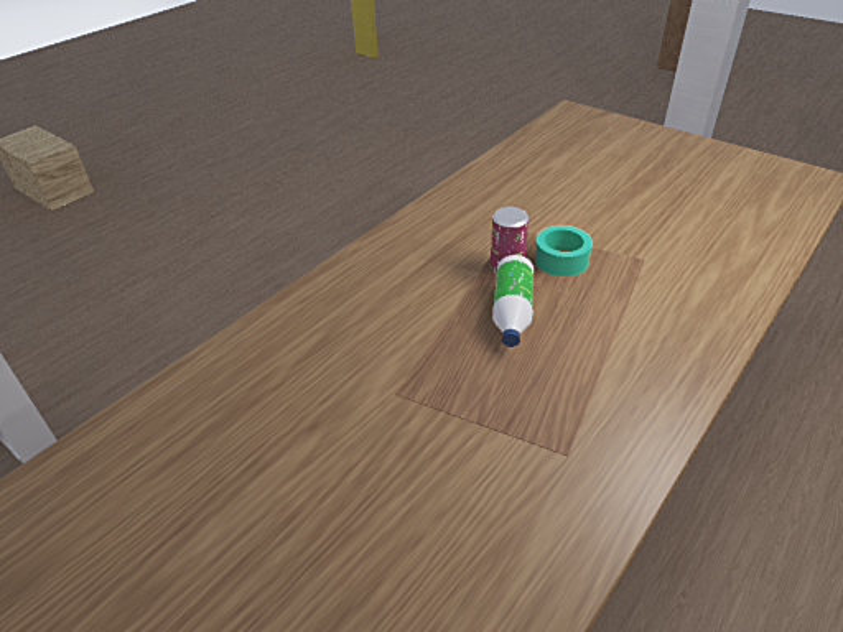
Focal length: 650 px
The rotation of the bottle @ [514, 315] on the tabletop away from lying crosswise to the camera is 82 deg.
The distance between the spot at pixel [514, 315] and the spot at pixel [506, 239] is 17.6 cm.
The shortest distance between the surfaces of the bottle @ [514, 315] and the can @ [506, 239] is 1.6 cm.
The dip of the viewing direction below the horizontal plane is 41 deg.
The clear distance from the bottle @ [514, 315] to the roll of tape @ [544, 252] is 4.9 cm.
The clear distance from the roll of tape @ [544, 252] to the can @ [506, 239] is 2.6 cm.
